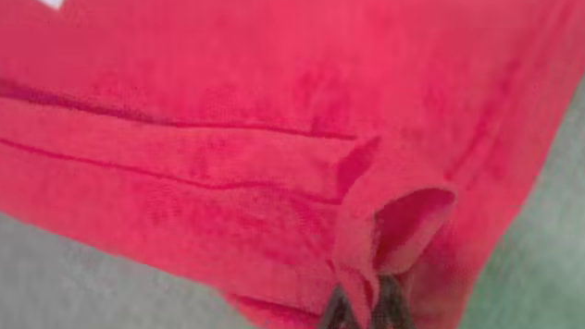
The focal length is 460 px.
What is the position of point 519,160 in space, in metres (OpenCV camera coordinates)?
(0.056, -0.001, 0.108)

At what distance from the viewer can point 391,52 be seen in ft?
0.391

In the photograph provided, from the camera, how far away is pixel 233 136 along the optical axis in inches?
5.02

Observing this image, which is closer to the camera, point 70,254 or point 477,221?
point 477,221

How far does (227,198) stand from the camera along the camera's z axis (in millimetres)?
128

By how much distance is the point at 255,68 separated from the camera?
0.132 m

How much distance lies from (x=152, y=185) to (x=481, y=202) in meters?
0.092

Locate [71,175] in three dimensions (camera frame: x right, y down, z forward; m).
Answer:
(-0.066, 0.004, 0.146)

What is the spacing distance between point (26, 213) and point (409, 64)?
0.127m

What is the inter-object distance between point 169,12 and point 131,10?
0.013 meters

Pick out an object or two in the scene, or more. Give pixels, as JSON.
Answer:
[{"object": "bunched red hem", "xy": [400, 221]}]

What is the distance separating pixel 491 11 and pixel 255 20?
63mm

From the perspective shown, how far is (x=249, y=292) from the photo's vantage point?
125mm

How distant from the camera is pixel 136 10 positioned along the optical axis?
0.477 ft

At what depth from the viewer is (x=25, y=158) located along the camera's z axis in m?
0.151

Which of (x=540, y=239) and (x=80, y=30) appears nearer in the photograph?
(x=540, y=239)

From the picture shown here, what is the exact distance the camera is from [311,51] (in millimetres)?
126
